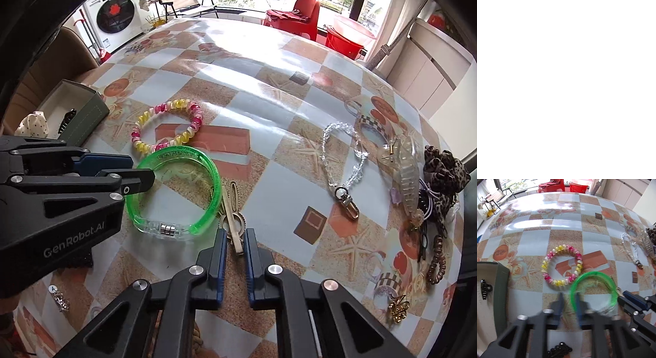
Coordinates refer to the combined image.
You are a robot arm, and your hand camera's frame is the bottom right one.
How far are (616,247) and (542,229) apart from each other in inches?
6.52

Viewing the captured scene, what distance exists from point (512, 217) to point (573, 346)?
0.35 metres

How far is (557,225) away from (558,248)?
0.06 meters

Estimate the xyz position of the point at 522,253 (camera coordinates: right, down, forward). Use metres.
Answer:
(-0.087, -0.031, 0.149)

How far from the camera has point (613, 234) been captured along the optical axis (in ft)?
0.56

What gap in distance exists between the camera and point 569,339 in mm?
104

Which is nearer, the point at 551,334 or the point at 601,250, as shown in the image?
the point at 551,334

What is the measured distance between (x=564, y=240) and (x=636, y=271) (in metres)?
0.17

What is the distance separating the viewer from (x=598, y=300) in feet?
0.41

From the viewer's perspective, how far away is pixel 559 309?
0.267 feet

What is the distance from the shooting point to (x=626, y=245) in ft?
0.54

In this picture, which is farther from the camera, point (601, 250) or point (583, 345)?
point (601, 250)

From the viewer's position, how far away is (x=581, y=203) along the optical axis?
199 millimetres

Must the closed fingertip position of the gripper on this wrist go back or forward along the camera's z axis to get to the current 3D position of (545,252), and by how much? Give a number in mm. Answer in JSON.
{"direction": "forward", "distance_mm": 22}

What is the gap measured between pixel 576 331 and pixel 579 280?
8.6 centimetres

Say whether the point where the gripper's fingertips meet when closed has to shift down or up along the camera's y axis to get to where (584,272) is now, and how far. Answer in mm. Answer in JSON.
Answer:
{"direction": "up", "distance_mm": 35}

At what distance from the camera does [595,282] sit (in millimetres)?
135

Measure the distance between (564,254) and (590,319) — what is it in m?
0.11

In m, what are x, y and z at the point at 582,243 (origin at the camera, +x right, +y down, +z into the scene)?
(0.031, -0.050, 0.159)

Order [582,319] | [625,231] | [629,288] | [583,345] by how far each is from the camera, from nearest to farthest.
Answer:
[582,319] → [583,345] → [629,288] → [625,231]

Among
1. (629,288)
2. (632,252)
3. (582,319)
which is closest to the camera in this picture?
(582,319)

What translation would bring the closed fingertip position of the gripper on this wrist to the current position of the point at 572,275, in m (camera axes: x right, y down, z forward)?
(0.005, -0.031, 0.004)

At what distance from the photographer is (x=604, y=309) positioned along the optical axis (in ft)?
0.40

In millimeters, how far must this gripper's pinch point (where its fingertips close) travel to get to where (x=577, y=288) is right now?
17

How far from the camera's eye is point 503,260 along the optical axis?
14.3 cm

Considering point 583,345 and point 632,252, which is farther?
point 632,252

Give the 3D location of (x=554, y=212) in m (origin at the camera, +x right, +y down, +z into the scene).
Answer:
(-0.032, -0.147, 0.185)
